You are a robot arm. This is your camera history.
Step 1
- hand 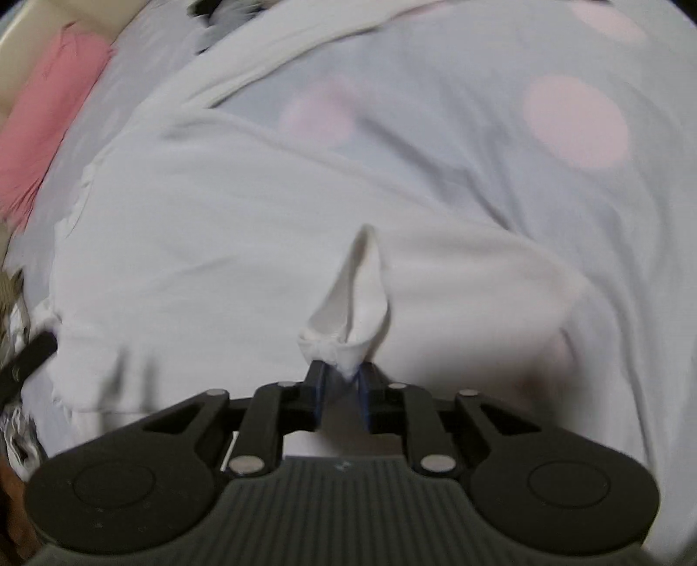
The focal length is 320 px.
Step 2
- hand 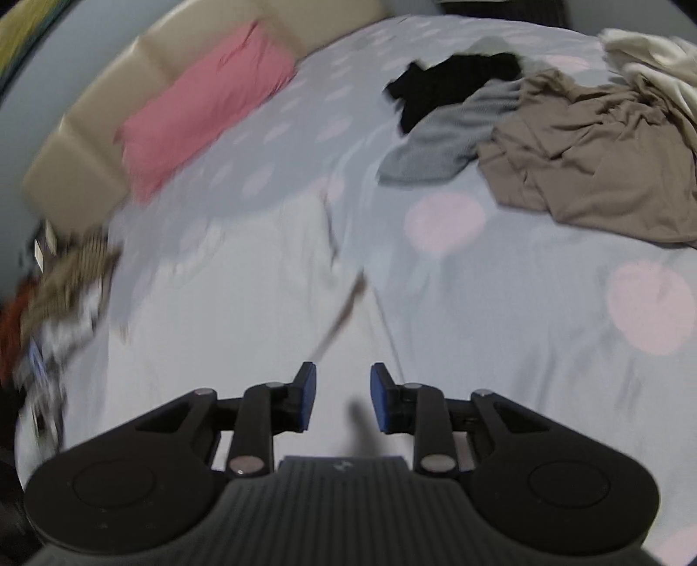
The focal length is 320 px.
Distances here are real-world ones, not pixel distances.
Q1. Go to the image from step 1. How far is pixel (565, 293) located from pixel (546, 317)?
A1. 16 mm.

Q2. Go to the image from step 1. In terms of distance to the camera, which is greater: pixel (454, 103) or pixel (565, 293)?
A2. Pixel (454, 103).

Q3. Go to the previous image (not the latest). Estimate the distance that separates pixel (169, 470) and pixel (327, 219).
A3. 182 mm.

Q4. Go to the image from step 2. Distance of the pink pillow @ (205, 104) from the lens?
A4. 854 mm.

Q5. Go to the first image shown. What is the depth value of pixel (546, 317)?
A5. 141 mm.

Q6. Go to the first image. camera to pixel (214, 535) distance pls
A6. 36 mm.

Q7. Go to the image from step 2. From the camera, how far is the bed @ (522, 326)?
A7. 183 mm.

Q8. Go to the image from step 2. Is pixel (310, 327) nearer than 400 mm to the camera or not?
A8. Yes.

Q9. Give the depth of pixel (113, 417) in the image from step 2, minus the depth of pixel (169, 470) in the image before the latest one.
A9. 293 mm.

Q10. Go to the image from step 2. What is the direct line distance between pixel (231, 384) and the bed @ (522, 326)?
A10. 240 mm.

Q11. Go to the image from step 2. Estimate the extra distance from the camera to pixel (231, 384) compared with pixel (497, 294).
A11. 69 mm.

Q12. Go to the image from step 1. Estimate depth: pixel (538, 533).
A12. 38 mm.

